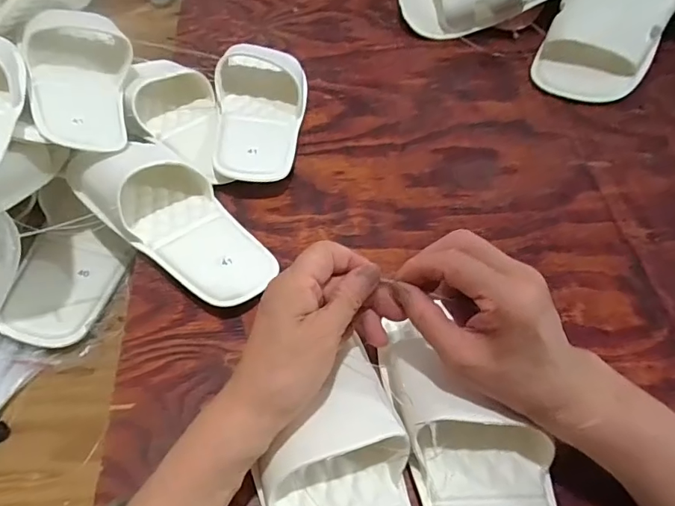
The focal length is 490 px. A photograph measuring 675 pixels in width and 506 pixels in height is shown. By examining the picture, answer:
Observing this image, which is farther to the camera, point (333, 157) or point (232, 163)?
point (333, 157)

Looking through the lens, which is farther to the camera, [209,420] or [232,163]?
[232,163]

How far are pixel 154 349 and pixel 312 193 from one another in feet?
0.681

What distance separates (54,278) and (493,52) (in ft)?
1.942

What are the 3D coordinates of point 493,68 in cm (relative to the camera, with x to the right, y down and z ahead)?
(19.6, -23.3, 63.2)

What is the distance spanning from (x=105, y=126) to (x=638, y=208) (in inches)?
19.63

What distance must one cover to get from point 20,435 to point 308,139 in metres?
0.380

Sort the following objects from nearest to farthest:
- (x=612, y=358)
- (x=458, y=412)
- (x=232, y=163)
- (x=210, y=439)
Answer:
(x=210, y=439) < (x=458, y=412) < (x=612, y=358) < (x=232, y=163)

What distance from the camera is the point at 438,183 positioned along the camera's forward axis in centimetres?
48.9

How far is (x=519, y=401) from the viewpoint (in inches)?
11.12

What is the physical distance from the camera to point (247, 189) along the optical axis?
1.534ft

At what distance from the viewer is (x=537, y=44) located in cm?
62.7

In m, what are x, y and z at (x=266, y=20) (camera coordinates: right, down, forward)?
(-0.099, -0.324, 0.672)

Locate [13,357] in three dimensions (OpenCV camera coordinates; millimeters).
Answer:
(-280, 90, 398)

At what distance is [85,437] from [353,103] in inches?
17.08

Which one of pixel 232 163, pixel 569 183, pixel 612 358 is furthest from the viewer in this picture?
pixel 569 183

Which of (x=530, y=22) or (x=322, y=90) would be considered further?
(x=530, y=22)

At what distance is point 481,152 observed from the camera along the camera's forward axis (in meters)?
0.521

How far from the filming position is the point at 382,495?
0.312m

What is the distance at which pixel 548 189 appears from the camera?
499mm

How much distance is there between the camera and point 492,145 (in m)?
0.529

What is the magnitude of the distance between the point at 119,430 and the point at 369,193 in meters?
0.297

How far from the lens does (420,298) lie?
0.978ft
